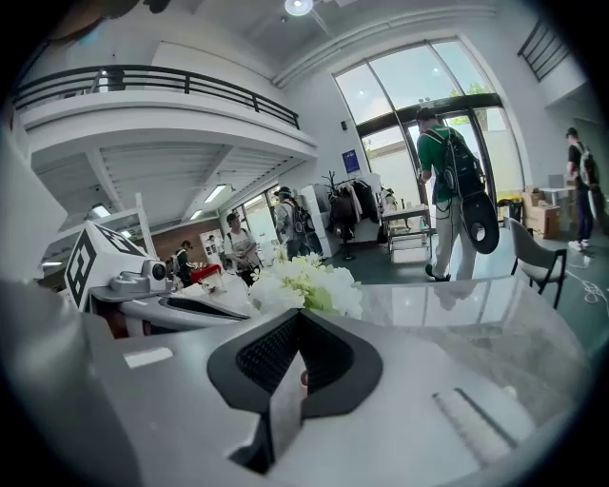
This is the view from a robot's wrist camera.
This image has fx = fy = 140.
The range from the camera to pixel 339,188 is 2.97 metres.
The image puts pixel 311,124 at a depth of 3.08 metres.
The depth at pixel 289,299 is 0.13 metres.
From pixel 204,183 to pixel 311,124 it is 3.00 metres.
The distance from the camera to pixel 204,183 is 2.88 metres.
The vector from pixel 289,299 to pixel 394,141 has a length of 3.76 metres.
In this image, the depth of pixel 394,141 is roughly 2.45 metres.
